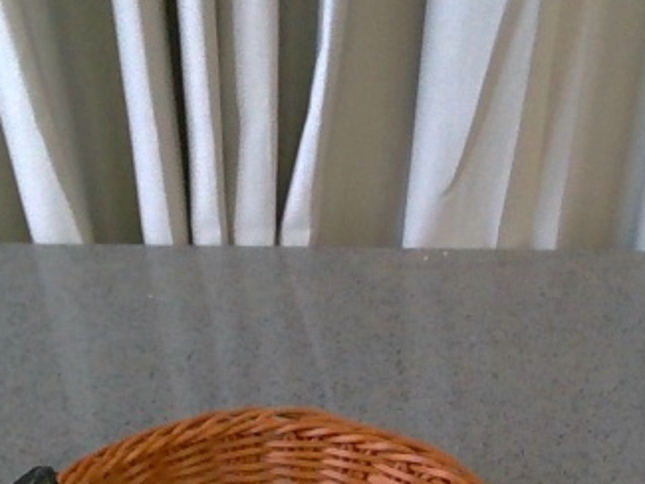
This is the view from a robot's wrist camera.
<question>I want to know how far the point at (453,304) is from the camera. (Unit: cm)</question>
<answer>55.9 cm</answer>
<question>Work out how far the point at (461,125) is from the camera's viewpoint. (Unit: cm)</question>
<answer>55.9 cm</answer>
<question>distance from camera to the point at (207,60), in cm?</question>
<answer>56.4 cm</answer>
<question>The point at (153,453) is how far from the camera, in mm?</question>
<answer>342 mm</answer>
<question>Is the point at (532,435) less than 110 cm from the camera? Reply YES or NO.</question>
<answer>YES</answer>
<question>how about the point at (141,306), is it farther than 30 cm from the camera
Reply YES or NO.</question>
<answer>YES</answer>
